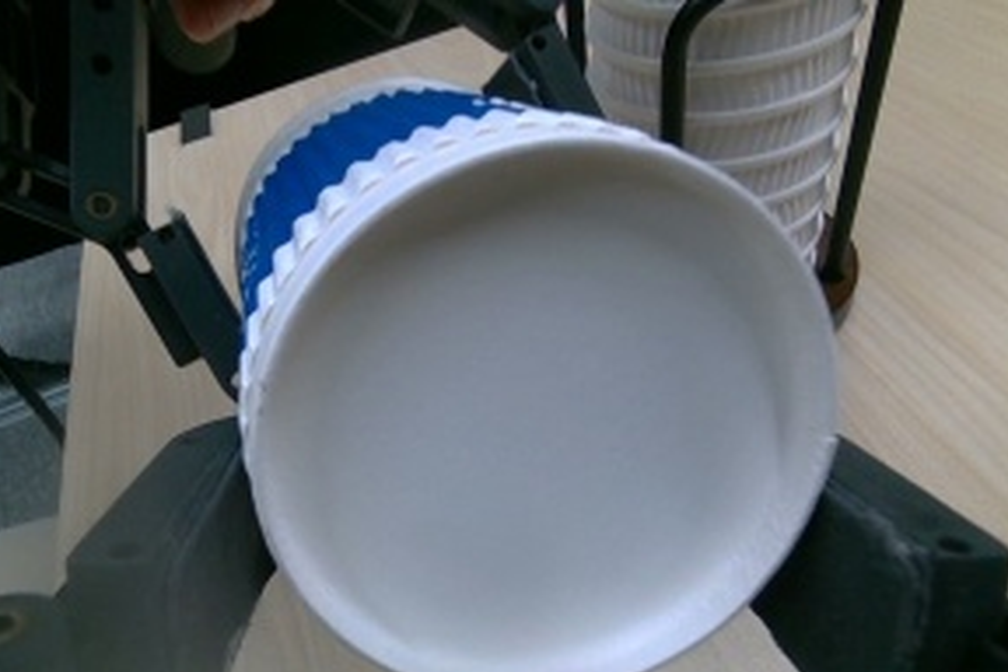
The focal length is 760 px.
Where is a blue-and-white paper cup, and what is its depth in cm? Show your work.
Location: (540, 390)
Edges: (242, 394), (833, 382)
Size in pixels = sqrt((833 - 242)^2 + (394 - 382)^2) = 591 px
Real size: about 5.8 cm
Depth = focal length * real size / size in pixels = 760 * 5.8 / 591 = 7.5 cm
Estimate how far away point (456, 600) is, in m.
0.079
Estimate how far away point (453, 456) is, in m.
0.076
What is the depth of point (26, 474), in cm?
127.9
